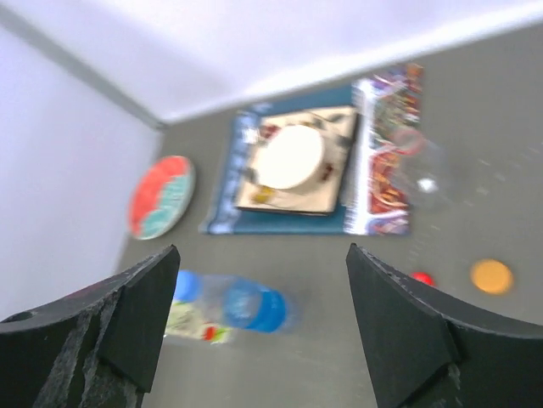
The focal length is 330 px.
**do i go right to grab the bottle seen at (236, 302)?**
no

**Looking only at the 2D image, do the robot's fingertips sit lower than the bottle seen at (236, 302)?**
no

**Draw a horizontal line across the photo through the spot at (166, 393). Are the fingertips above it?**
yes

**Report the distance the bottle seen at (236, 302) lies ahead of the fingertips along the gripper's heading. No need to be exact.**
roughly 9 cm

